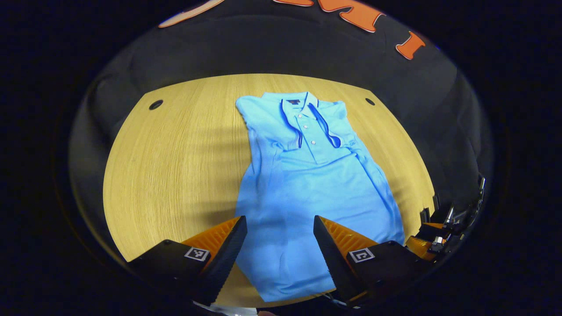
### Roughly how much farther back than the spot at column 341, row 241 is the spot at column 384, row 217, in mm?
132

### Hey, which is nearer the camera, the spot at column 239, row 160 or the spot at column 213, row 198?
spot at column 213, row 198

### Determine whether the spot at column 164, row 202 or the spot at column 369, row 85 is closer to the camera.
spot at column 164, row 202

